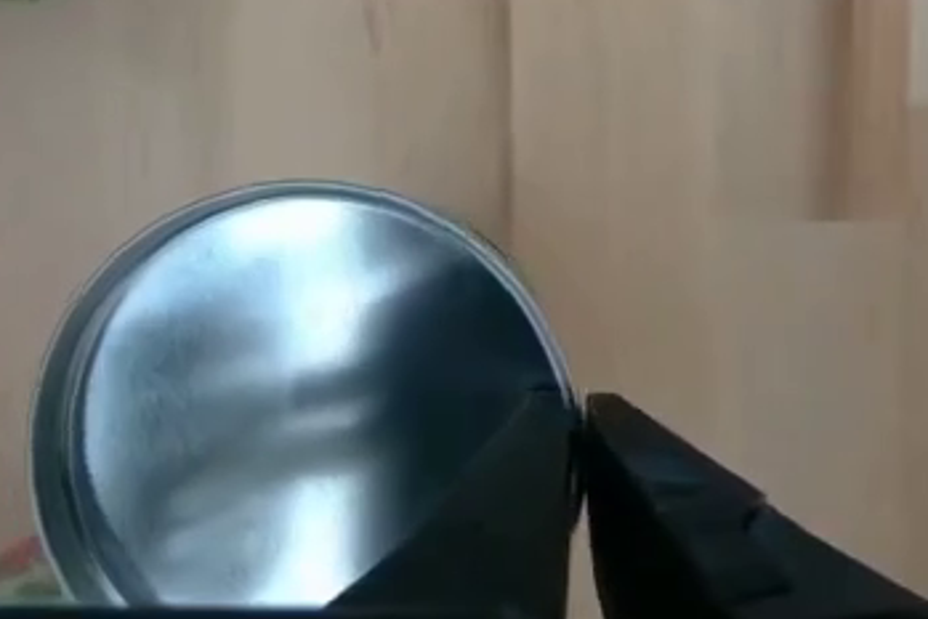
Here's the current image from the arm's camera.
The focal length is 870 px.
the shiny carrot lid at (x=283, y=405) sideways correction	3.8 centimetres left
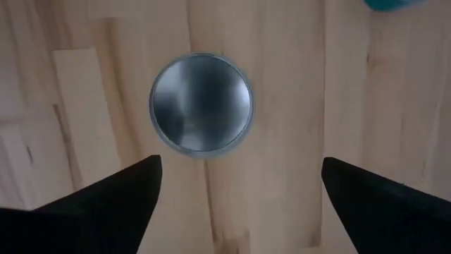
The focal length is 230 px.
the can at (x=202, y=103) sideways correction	2.6 centimetres left
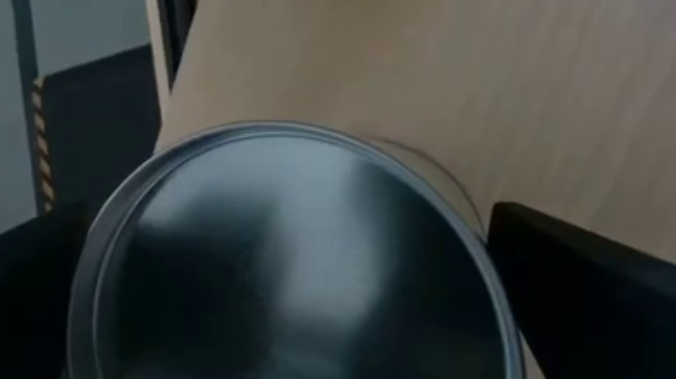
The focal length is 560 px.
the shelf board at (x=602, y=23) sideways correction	7.8 centimetres right
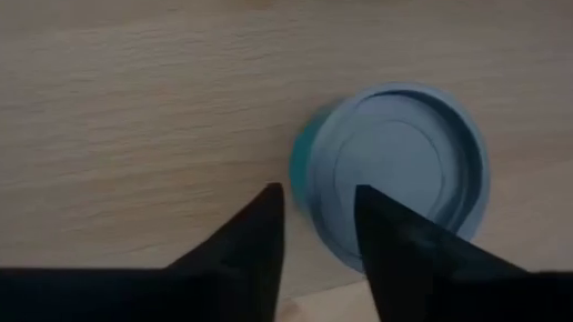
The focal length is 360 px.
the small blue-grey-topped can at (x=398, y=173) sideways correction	2.2 centimetres right
